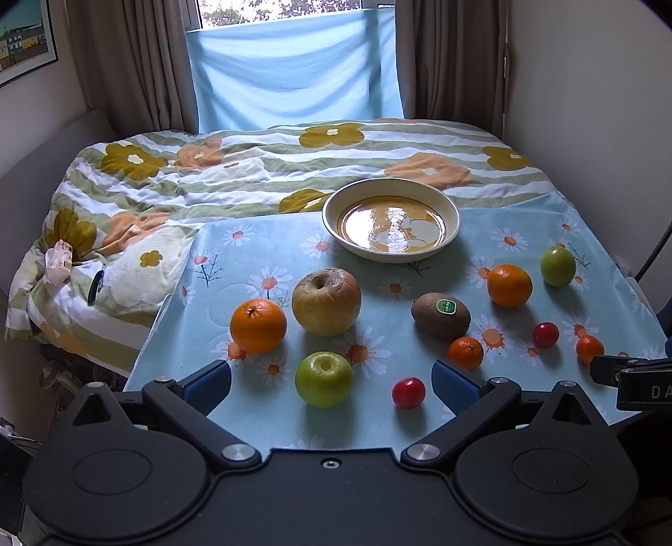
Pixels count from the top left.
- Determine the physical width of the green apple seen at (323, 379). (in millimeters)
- 51 mm
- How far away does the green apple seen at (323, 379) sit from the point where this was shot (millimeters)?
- The green apple seen at (323, 379) sits about 258 mm away.
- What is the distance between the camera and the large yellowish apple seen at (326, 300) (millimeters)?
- I'd estimate 299 mm.
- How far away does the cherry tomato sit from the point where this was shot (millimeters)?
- Its depth is about 262 mm.
